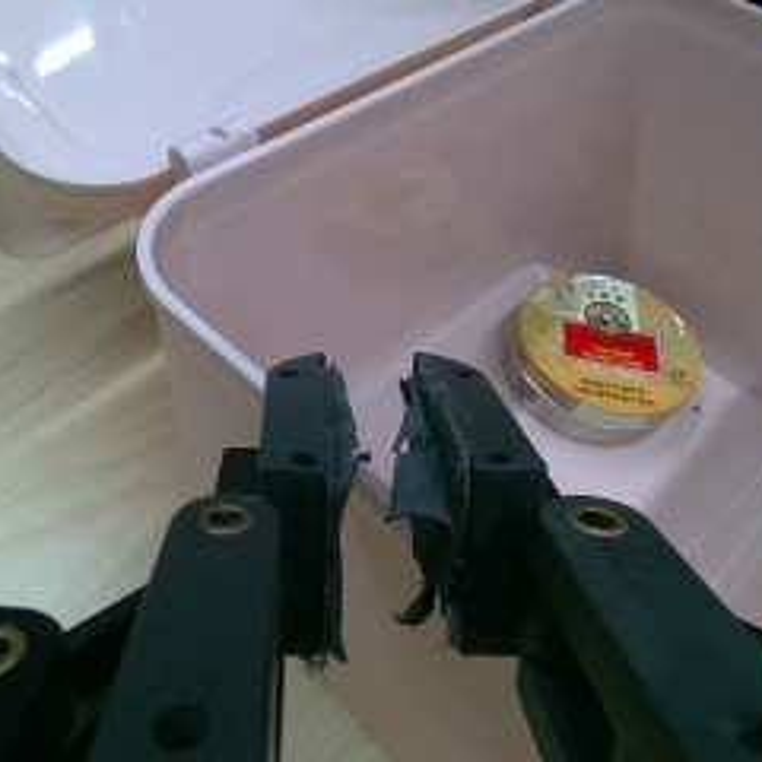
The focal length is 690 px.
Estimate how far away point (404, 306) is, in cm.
25.9
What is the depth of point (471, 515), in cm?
7.7
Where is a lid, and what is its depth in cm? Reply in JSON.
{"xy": [90, 84], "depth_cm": 24.1}
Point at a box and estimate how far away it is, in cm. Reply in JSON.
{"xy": [665, 144], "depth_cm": 25.7}
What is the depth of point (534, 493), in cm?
7.7
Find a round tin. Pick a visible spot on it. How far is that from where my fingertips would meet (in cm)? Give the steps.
Where the fingertips would meet: at (372, 393), depth: about 11.2 cm
Round tin: at (604, 357), depth: about 25.9 cm
Forward = object depth - fingertip depth = 25.9 - 11.2 = 14.7 cm
Right of the fingertips: about 10.1 cm
Down from the fingertips: about -1.1 cm
Straight-line distance = sqrt(forward^2 + right^2 + down^2) = sqrt(14.7^2 + 10.1^2 + (-1.1)^2) = 17.9 cm
